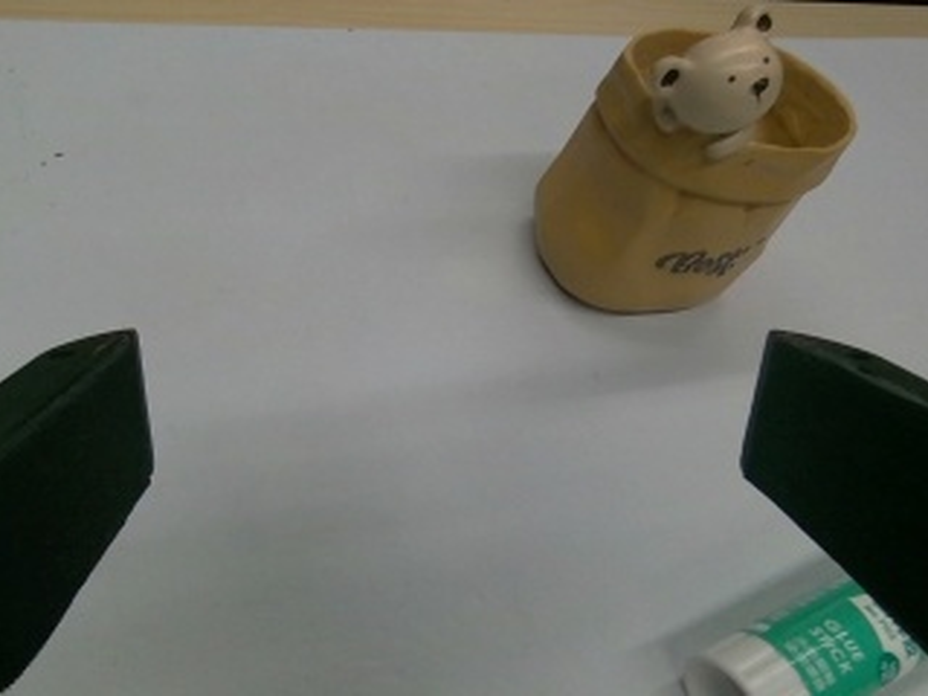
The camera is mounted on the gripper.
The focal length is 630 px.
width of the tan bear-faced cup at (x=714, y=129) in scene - 3.8 inches
